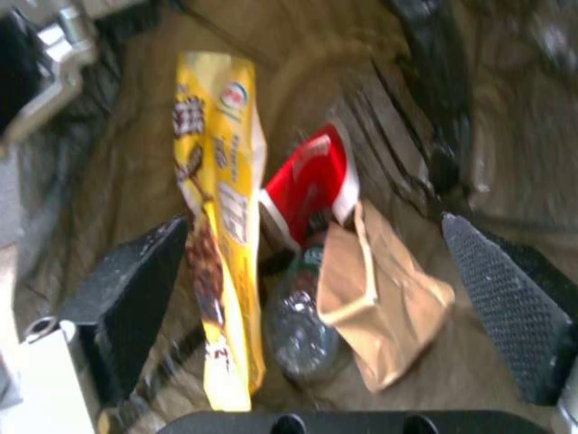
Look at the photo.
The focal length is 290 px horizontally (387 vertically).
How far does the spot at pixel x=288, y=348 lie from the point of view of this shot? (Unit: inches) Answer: 8.5 inches.
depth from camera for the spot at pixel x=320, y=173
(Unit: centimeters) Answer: The spot at pixel x=320, y=173 sits about 23.3 centimeters away.
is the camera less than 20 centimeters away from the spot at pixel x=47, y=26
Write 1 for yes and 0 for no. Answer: 1
